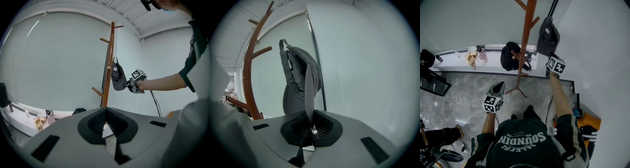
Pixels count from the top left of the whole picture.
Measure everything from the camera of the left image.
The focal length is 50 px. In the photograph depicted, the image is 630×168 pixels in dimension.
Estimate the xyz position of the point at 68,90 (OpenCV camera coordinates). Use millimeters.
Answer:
(-506, 95, 593)

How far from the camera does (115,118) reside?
0.07m

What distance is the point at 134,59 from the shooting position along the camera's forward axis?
2.935ft

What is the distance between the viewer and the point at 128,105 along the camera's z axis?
875 millimetres

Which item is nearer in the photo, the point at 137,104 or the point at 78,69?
the point at 78,69

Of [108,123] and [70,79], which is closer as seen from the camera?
[108,123]

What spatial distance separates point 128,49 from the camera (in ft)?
2.60

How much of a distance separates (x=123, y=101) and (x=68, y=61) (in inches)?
41.66

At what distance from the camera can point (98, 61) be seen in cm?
75.6

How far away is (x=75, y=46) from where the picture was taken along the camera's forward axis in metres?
0.57

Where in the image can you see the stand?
[108,72]

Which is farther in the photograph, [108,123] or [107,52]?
[107,52]

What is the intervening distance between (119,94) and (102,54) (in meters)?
0.73

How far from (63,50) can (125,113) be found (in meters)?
0.92

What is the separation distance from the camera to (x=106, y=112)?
0.10 m

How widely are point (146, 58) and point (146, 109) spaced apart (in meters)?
1.35

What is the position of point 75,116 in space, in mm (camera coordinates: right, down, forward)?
(-46, 51, 61)

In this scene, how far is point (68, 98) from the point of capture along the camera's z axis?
0.59 meters

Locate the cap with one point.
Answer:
(116, 77)
